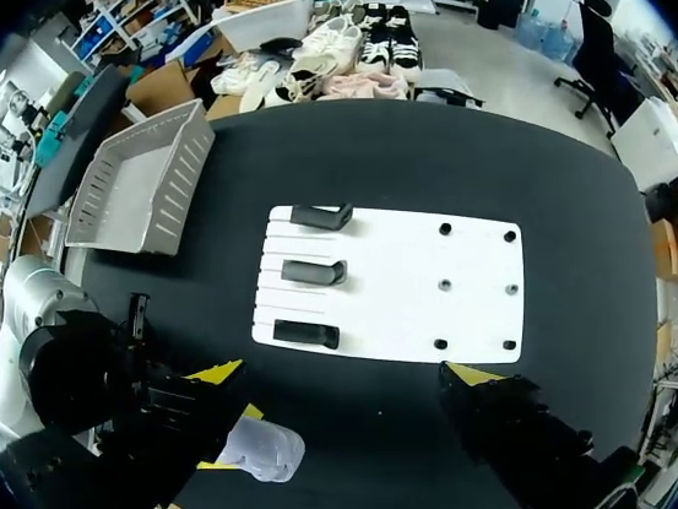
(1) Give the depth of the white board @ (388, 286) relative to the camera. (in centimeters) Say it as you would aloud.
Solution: twenty-six centimetres
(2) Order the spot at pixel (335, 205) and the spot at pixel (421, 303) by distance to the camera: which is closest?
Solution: the spot at pixel (421, 303)
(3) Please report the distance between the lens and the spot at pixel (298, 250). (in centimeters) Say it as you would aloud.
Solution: twenty-eight centimetres
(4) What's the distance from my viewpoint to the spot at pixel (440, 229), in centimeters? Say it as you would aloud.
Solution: twenty-six centimetres
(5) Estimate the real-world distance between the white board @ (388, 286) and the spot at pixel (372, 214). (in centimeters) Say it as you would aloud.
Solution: eight centimetres
